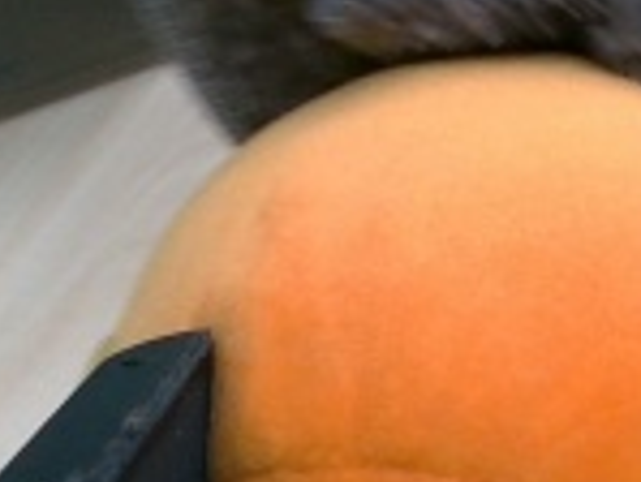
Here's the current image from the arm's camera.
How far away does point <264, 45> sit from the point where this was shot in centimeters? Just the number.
13.4
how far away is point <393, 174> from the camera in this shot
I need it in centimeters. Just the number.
9.3
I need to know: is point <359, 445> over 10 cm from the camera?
no
